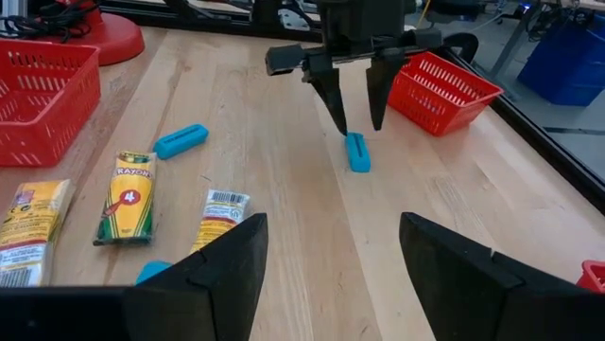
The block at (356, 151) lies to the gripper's right.
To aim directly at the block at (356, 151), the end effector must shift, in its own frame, down.
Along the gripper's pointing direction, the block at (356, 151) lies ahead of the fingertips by 23.8 cm.
